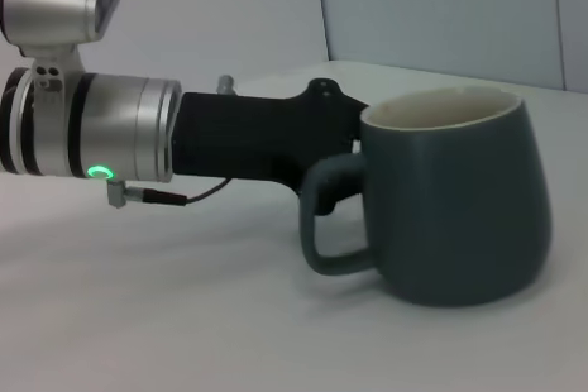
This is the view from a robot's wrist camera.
Prompt: Can I get the width of the cup?
Response: It's about 12.2 centimeters across.

Prompt: Estimate the camera's range to the cup.
Response: The camera is 35.1 centimeters from the cup.

